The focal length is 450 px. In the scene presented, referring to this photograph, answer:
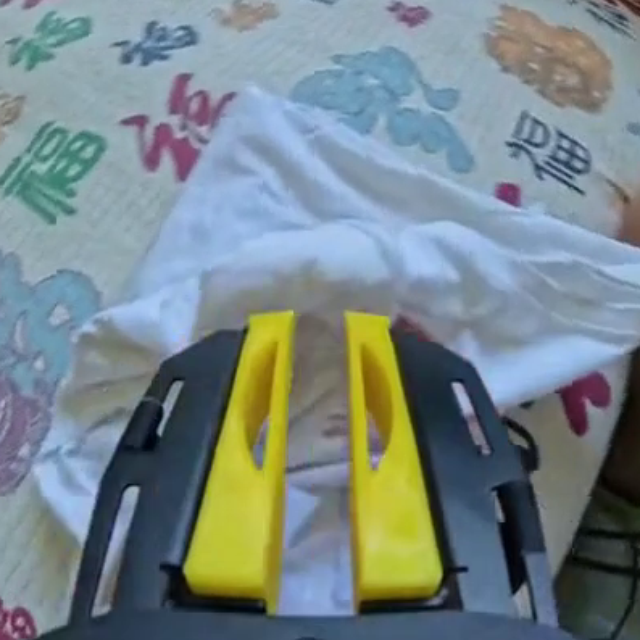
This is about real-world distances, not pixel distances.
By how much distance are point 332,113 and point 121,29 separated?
0.35m

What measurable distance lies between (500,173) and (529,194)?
0.04 m

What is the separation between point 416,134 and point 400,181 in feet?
0.36

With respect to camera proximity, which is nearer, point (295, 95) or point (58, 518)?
point (58, 518)

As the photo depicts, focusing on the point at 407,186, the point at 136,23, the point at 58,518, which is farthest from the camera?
the point at 136,23

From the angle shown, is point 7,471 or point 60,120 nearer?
point 7,471

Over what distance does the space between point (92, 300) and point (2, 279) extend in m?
0.12

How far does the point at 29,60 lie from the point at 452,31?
62.9 cm

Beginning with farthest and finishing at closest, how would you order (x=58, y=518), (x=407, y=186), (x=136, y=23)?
(x=136, y=23) → (x=407, y=186) → (x=58, y=518)

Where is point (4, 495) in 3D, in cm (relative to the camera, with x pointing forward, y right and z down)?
(33.7, -28.8, 16.2)

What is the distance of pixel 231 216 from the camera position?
0.43 meters

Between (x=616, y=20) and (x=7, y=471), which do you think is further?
(x=616, y=20)

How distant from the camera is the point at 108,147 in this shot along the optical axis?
0.47m

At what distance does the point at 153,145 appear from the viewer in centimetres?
46.6

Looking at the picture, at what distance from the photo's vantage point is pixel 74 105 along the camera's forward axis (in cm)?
48.5

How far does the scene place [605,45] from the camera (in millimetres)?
613

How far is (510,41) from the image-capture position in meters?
0.58

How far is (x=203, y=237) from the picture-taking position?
0.42 meters

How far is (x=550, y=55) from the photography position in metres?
0.58

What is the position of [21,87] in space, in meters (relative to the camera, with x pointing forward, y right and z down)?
(0.497, -0.415, -0.318)

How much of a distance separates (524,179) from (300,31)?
0.36 meters

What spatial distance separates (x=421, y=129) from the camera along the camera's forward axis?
1.624ft

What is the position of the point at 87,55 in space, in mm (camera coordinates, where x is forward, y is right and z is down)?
(517, -325, -365)
